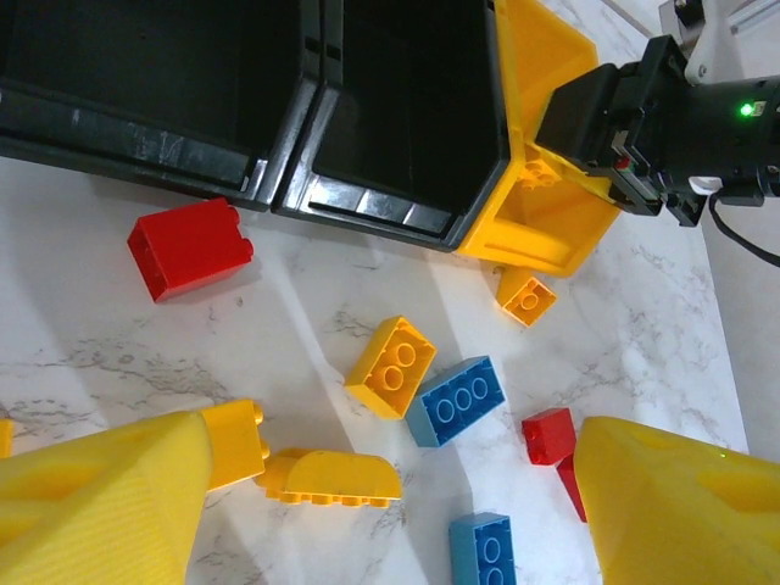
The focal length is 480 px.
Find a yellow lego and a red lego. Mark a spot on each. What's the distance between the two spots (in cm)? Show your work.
Yellow lego: at (385, 378), depth ~ 26.4 cm
Red lego: at (185, 249), depth ~ 19.9 cm
Gap across the image ~ 10.6 cm
Depth gap = 26.4 - 19.9 = 6.5 cm
Total distance = sqrt(gap across the image**2 + depth gap**2) = sqrt(10.6**2 + 6.5**2) = 12.4 cm
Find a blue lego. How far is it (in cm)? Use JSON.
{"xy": [464, 393], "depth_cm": 28.9}
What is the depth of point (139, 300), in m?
0.213
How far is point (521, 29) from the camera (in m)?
0.343
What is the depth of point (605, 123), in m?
0.265
